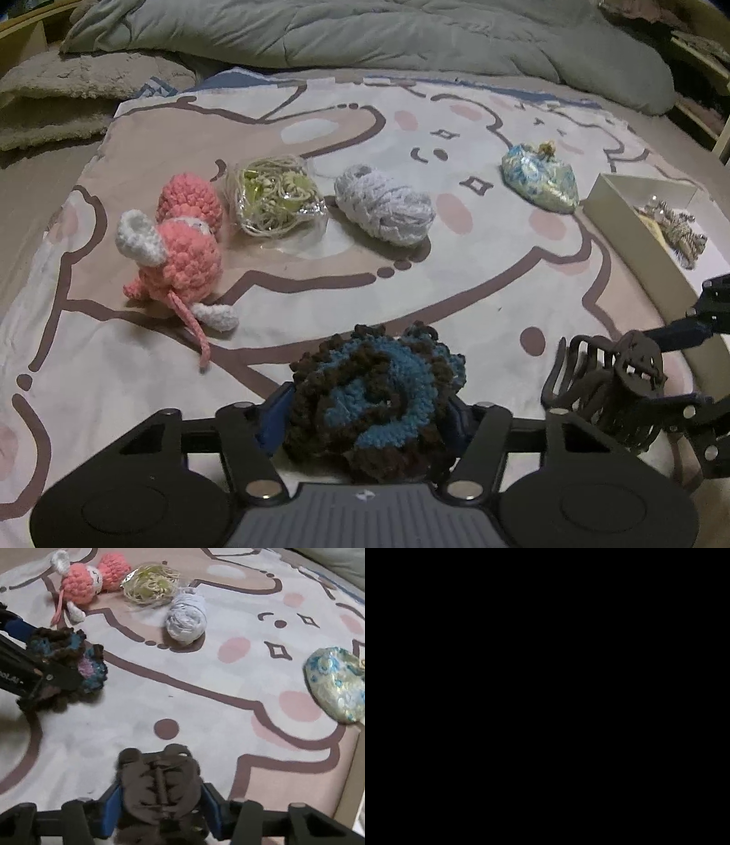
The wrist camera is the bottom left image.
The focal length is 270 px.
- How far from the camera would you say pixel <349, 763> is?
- Depth: 219 mm.
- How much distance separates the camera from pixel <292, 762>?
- About 214 mm from the camera.
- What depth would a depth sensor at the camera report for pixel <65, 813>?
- It's 77 mm away.
